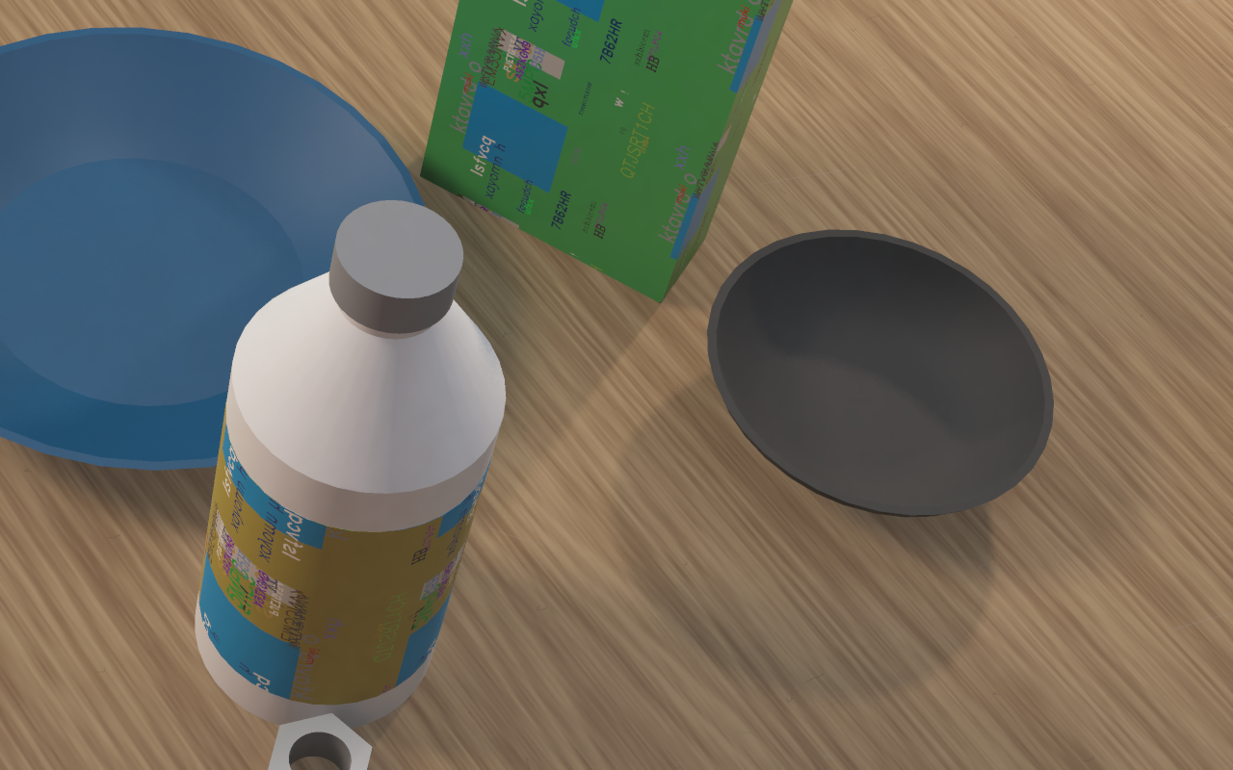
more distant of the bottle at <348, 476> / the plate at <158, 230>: The plate.
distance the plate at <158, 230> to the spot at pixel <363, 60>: 11 cm.
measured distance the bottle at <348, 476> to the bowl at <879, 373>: 26 cm.
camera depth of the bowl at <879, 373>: 79 cm.
